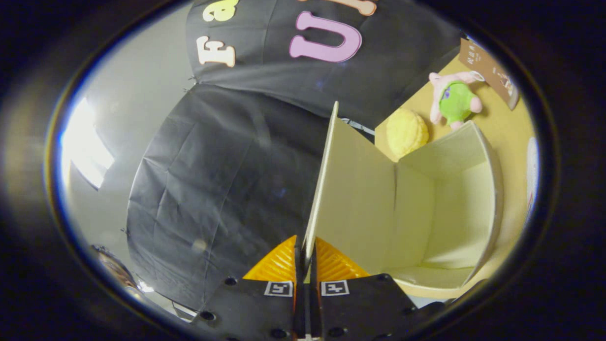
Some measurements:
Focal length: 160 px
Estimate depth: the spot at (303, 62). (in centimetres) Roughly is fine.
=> about 60 centimetres
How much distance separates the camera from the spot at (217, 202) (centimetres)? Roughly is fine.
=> about 64 centimetres
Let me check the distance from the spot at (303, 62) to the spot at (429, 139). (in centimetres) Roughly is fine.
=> about 66 centimetres
